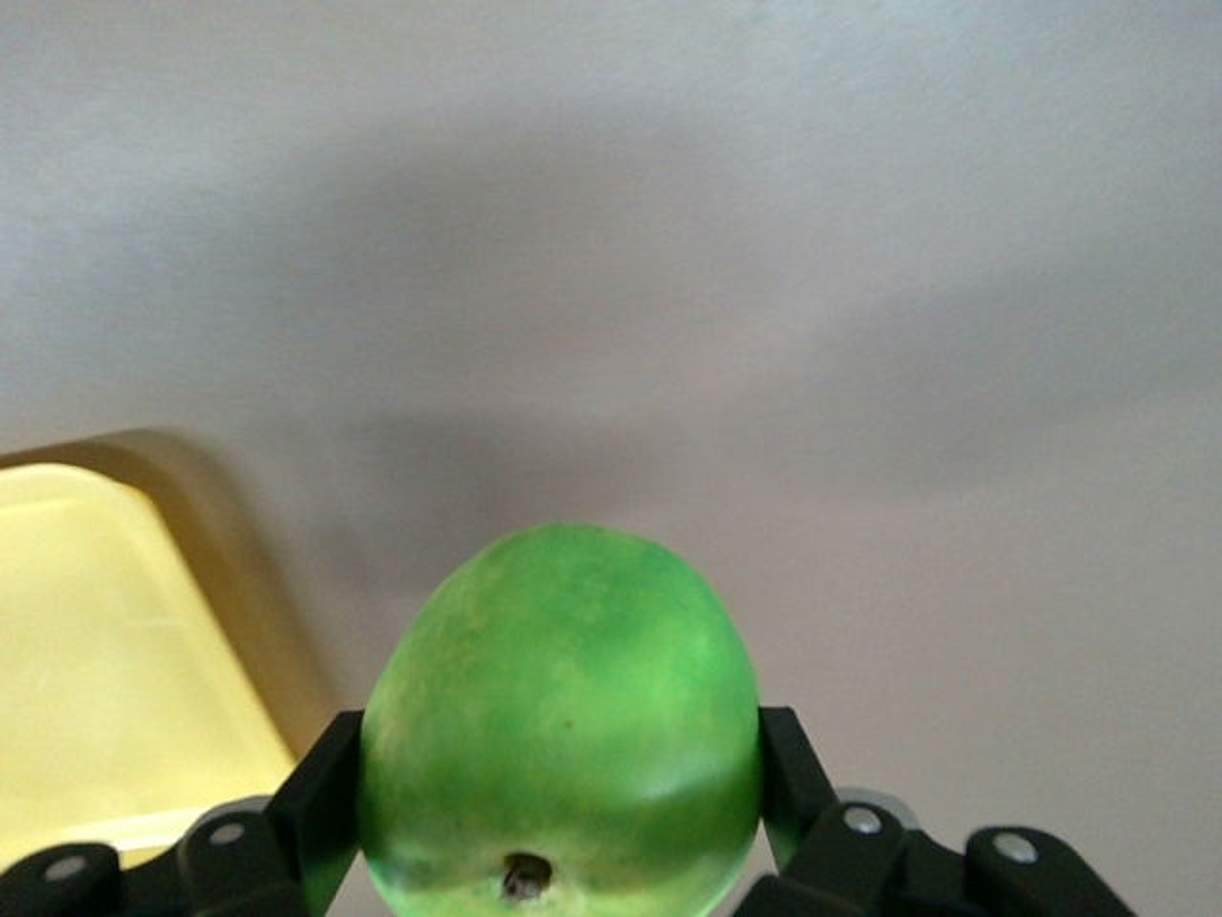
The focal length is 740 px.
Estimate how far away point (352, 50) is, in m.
0.241
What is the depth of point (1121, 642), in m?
0.340
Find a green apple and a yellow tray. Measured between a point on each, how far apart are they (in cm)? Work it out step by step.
Green apple: at (562, 726), depth ≈ 11.8 cm
Yellow tray: at (138, 726), depth ≈ 37.5 cm
Difference in the image plane ≈ 25.4 cm
Depth difference = 37.5 − 11.8 = 25.7 cm
Distance = √(difference in the image plane² + depth difference²) = √(25.4² + 25.7²) = 36.1 cm
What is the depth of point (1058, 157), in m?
0.250
